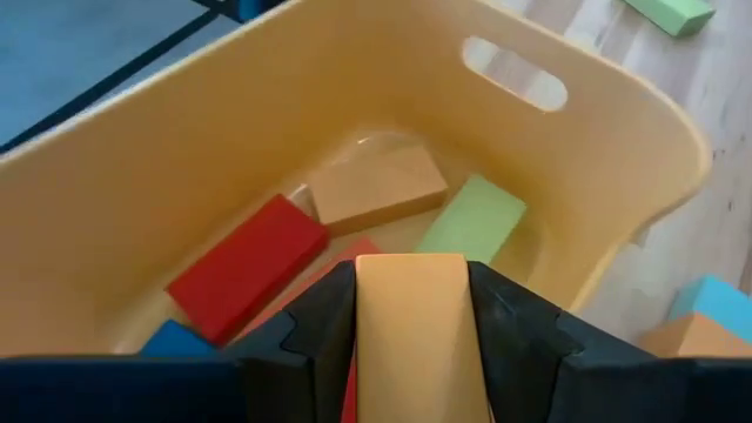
> Does a push to the left in the image carry the teal block located at (711, 299) toward or away from the tan block located at (374, 189)?
toward
> In an image editor, if I drag the gripper horizontally until it overlaps the orange block located at (690, 336), which direction, right or left, do I drag?
right
> If something is placed just right of the teal block located at (711, 299) in the picture, is it on the side of the teal block located at (711, 299) that faces the tan block located at (374, 189)?
no
> During a left-to-right gripper sweep in the camera's view, is the orange block located at (690, 336) reached before or after the gripper's present spot?
after
